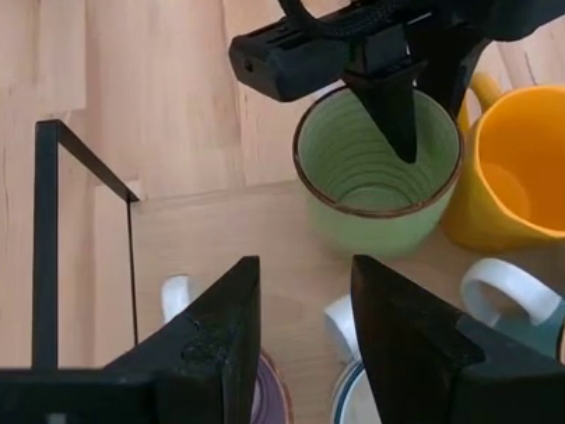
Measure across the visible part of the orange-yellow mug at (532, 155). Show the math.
Real span ~ 9.0 cm
Edge pixels: (521, 88), (548, 242)
Apparent span = sqrt((548 - 521)**2 + (242 - 88)**2) = 156 px
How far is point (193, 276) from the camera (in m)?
0.327
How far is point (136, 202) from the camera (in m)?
0.347
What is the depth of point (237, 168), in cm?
40.0
